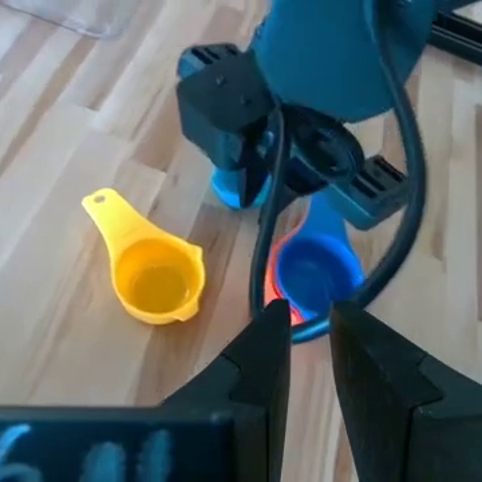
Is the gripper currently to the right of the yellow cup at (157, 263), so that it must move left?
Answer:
yes
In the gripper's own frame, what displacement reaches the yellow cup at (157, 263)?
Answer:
11.4 cm left, then 9.0 cm down, then 25.7 cm forward
